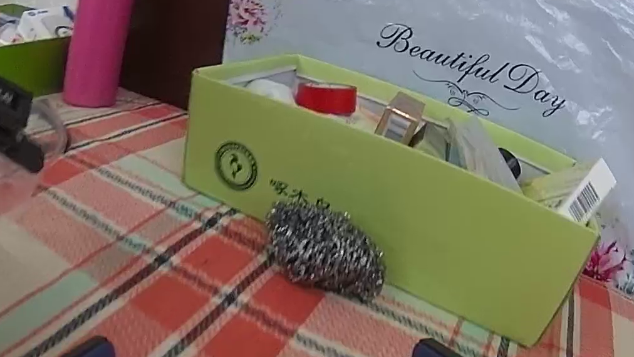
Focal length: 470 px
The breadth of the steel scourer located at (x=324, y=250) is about 4.7 centimetres.
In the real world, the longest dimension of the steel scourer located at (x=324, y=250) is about 7.4 centimetres.
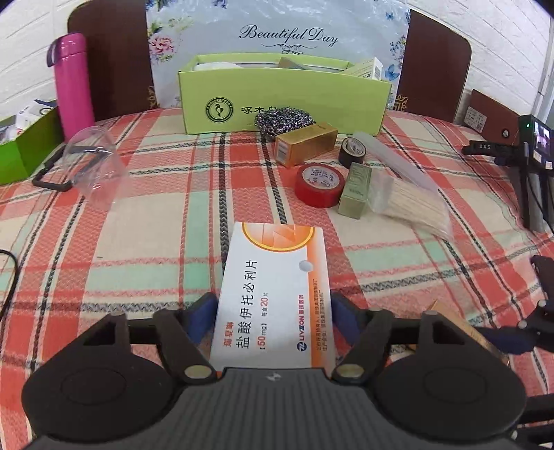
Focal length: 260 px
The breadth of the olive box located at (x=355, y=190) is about 2.3 centimetres.
